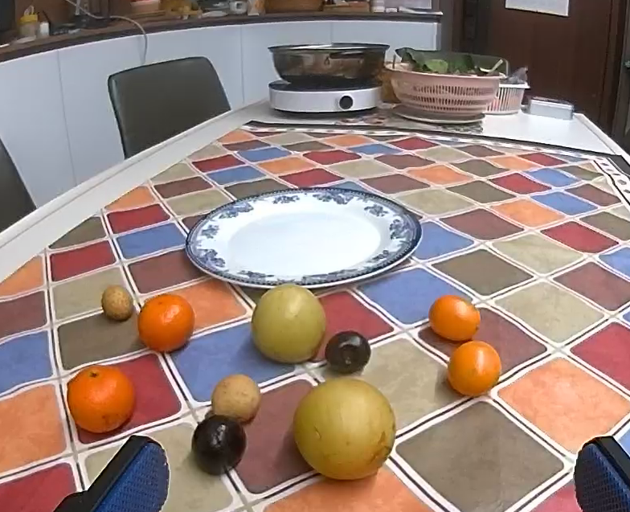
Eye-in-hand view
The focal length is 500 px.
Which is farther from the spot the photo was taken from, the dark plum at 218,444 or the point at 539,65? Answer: point at 539,65
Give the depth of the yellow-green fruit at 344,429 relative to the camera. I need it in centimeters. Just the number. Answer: 20.8
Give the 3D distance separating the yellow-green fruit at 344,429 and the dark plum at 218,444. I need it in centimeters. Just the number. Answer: 6.4
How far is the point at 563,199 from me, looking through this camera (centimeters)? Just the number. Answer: 57.0
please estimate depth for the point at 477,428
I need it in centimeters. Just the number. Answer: 25.0
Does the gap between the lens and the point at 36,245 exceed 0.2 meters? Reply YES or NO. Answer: YES
